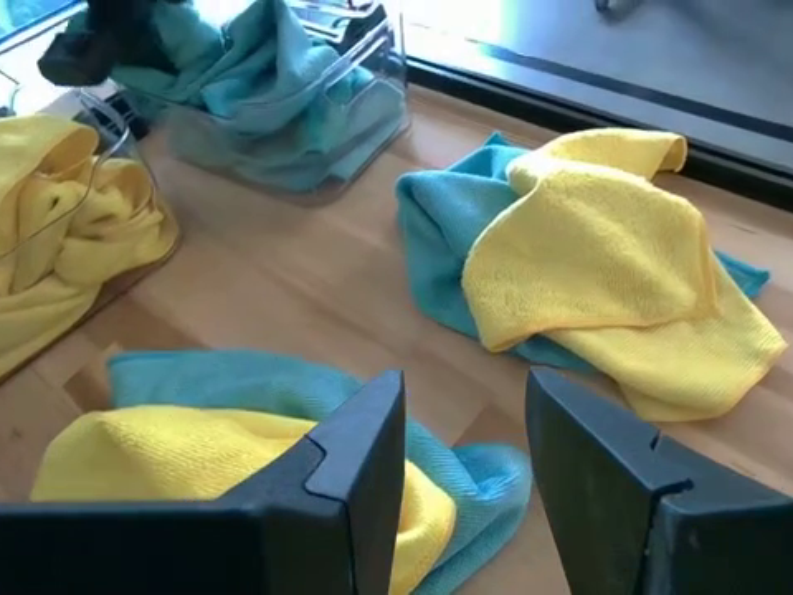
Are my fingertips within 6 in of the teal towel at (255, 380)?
No

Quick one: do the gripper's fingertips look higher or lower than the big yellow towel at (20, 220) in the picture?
Lower

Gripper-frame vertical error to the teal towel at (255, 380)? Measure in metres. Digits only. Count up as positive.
-0.103

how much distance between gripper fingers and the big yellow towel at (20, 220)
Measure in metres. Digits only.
0.385

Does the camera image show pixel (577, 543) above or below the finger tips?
Below

